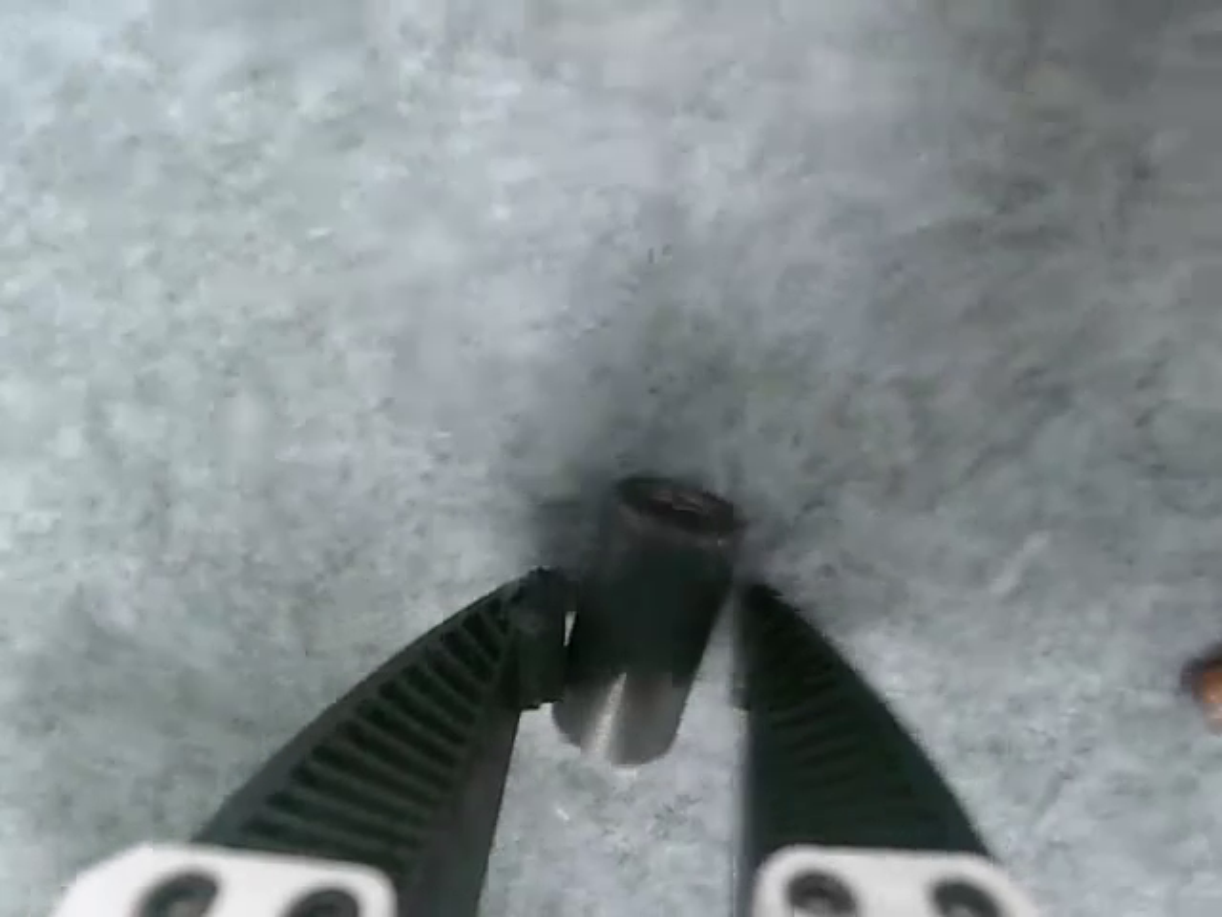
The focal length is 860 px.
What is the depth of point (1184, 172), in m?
0.102
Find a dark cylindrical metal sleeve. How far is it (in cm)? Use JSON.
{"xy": [655, 587], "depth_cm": 10.3}
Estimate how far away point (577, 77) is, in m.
0.105
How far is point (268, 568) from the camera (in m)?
0.127
